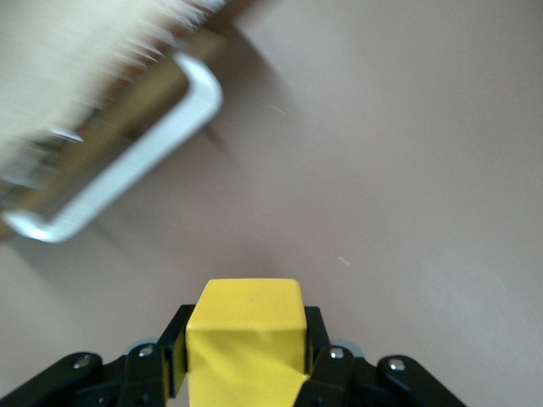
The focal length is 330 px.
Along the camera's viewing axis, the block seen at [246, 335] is 13 cm out.
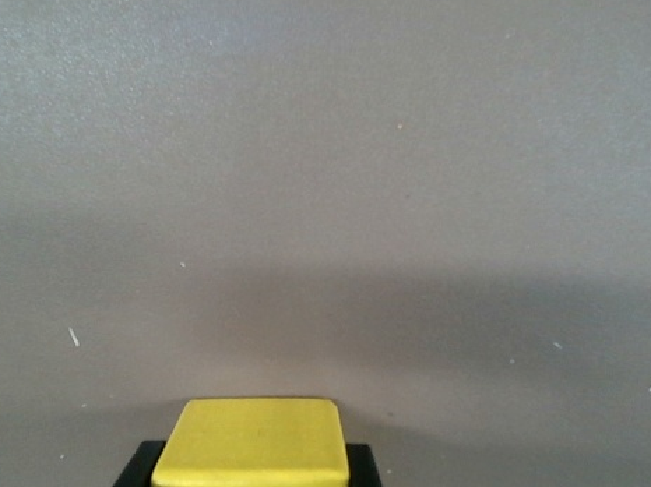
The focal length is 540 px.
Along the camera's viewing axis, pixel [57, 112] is 16 cm out.
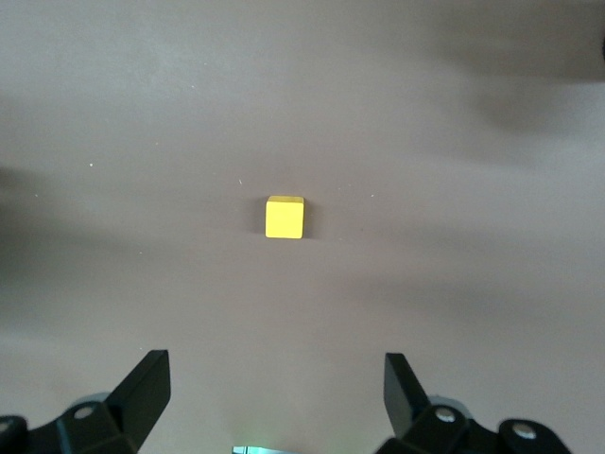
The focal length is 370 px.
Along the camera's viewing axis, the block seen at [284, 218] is 49 cm out.
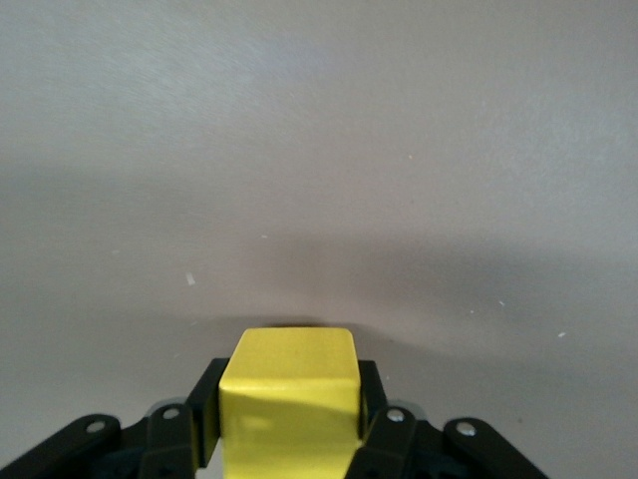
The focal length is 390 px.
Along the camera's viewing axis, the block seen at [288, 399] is 13 cm out.
